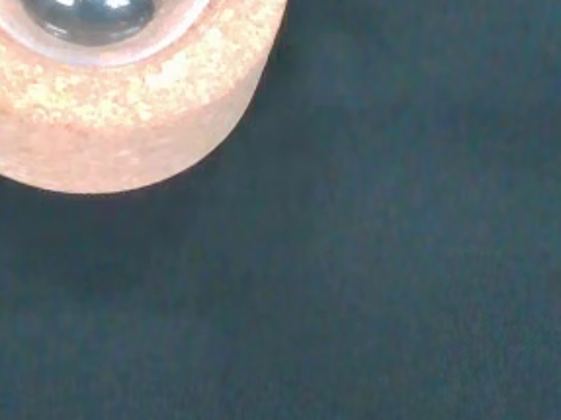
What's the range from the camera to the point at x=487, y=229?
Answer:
The distance between the lens and the point at x=487, y=229 is 0.256 meters.
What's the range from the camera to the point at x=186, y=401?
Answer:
The distance between the lens and the point at x=186, y=401 is 0.227 meters.
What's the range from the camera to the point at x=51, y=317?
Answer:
The distance between the lens and the point at x=51, y=317 is 0.228 meters.
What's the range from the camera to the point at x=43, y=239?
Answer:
The distance between the lens and the point at x=43, y=239 is 0.234 meters.
